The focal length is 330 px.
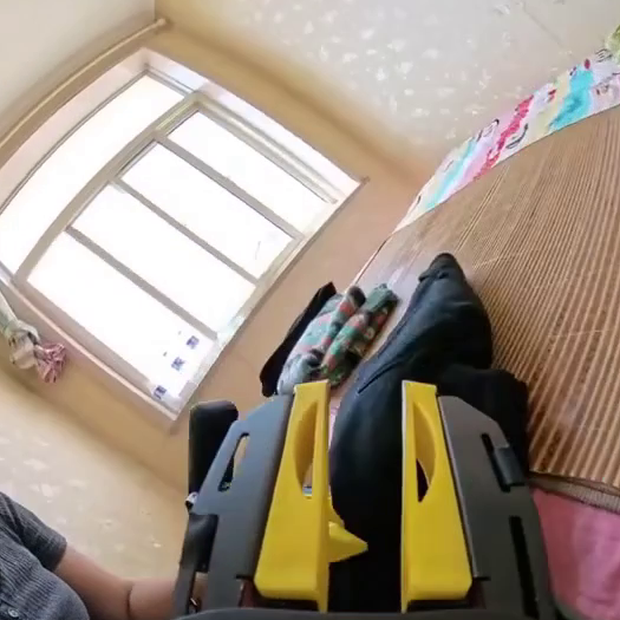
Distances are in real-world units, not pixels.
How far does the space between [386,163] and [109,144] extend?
1.957 meters

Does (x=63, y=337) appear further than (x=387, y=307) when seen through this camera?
Yes

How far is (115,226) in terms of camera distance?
79.37 inches

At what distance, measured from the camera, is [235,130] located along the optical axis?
228.9cm

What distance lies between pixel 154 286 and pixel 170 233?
0.358 meters

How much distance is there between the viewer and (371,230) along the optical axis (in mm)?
2099

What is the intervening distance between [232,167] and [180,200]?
1.371 ft

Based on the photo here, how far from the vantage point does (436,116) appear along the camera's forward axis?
1699 millimetres

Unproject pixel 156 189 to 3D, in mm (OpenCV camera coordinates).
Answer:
(-1032, -845, 2121)

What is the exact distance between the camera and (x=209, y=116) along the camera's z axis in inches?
90.38

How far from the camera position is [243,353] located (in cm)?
183.1

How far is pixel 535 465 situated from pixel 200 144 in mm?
2622

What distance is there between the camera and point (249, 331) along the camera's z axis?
1863 millimetres

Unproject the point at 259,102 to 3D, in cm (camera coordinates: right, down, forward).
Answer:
(-37.8, -144.1, 212.3)

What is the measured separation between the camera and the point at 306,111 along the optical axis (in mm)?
2158

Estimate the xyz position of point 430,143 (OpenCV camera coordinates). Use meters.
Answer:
(0.689, -1.057, 1.879)

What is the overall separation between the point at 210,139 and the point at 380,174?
121.8cm

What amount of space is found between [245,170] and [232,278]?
78.8 cm

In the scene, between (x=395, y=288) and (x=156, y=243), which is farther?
(x=156, y=243)

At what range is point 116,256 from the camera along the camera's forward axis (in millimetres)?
1976

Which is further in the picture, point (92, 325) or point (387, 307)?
point (92, 325)
